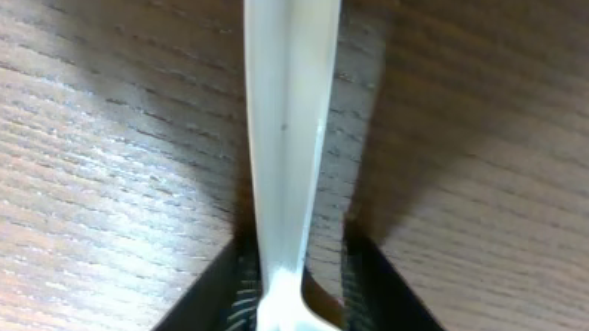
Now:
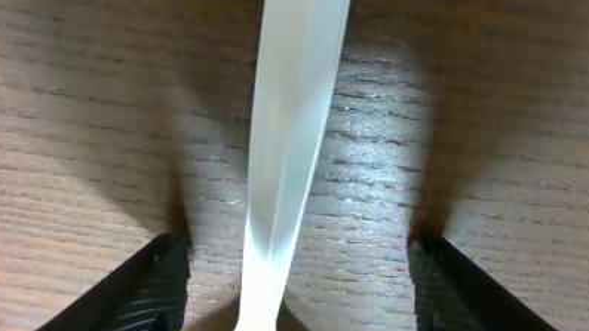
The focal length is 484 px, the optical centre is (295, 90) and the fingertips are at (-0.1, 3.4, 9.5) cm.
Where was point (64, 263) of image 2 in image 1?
[37, 191]
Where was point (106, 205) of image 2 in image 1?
[114, 132]
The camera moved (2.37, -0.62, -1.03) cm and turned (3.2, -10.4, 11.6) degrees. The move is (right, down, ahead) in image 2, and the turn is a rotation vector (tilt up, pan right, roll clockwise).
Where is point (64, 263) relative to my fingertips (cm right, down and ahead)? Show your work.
Match in image 1: (37, 191)
Lens distortion: small
Corrected for the turn = (37, 191) rotated by (-3.2, 10.4, -11.6) degrees = (163, 250)
Parallax in x = 163 − 64 = 99 px
Pixels from centre = 163 − 295 = -132 px
Depth = (focal length × move right − pixels from centre × move ahead) ÷ parallax = (484 × 2.37 − (-132) × (-1.03)) ÷ 99 = (1147.08 − 135.96) ÷ 99 = 1011.12 ÷ 99 = 10.2 cm
Right of the camera = (x − centre x) × depth ÷ focal length = (64 − 295) × 10.2 ÷ 484 = -4.9 cm
Down from the camera = (y − centre y) × depth ÷ focal length = (263 − 90) × 10.2 ÷ 484 = 3.6 cm
From the fingertips = (right, down, depth) − fingertips = (-4.9, 3.6, 10.2) − (-0.1, 3.4, 9.5) = (-4.8, 0.2, 0.7) cm
Between the fingers? maybe
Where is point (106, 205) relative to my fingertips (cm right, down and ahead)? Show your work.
Match in image 1: (114, 132)
Lens distortion: small
Corrected for the turn = (114, 132) rotated by (-3.2, 10.4, -11.6) degrees = (221, 182)
Parallax in x = 221 − 106 = 115 px
Pixels from centre = 221 − 295 = -74 px
Depth = (focal length × move right − pixels from centre × move ahead) ÷ parallax = (484 × 2.37 − (-74) × (-1.03)) ÷ 115 = (1147.08 − 76.22) ÷ 115 = 1070.86 ÷ 115 = 9.3 cm
Right of the camera = (x − centre x) × depth ÷ focal length = (106 − 295) × 9.3 ÷ 484 = -3.6 cm
Down from the camera = (y − centre y) × depth ÷ focal length = (205 − 90) × 9.3 ÷ 484 = 2.2 cm
From the fingertips = (right, down, depth) − fingertips = (-3.6, 2.2, 9.3) − (-0.1, 3.4, 9.5) = (-3.5, -1.2, -0.2) cm
Between the fingers? maybe
